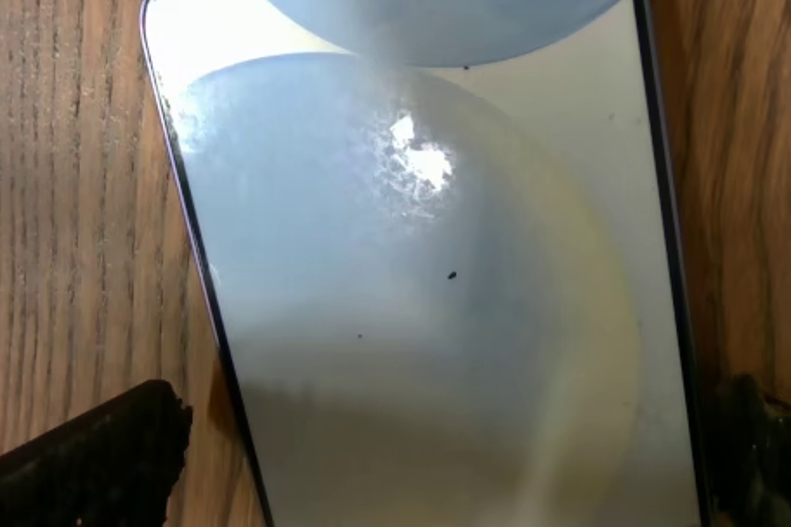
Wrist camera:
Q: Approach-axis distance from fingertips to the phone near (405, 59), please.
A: About 1.8 cm along the axis.
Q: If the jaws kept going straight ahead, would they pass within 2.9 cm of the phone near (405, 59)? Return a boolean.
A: false
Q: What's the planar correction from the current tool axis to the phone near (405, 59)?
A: It's 0.7 cm left and 5.6 cm up in the gripper's frame.
